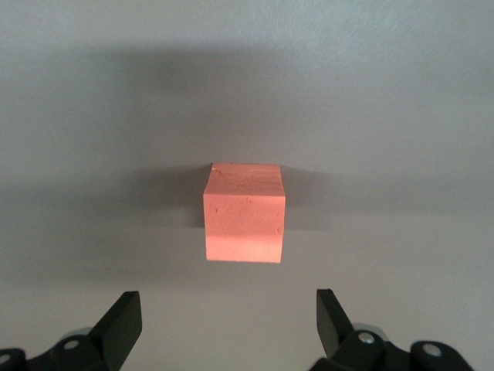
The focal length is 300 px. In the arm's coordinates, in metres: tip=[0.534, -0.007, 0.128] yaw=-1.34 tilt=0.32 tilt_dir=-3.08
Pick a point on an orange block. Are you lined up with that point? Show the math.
Orange block: pixel (244, 193)
Going straight down, the gripper lands at: (238, 226)
Error right in the image ≈ 0.004 m
Error up in the image ≈ 0.025 m
Image right, in the arm's axes = (cos(yaw), sin(yaw)) = (cos(-1.34), sin(-1.34)) = (0.229, -0.973)
Image up, in the arm's axes = (-sin(yaw), cos(yaw)) = (0.973, 0.229)
Move = error right × image right + error up × image up = 0.004 × (0.229, -0.973) + 0.025 × (0.973, 0.229) = (0.025, 0.002) m
New position = tip + move = (0.534, -0.007) + (0.025, 0.002) = (0.559, -0.005) m
Distance to move = √(0.025² + 0.002²) = 0.025 m
Lined up (within 0.02 m)? 0.025 ≥ 0.02, so no
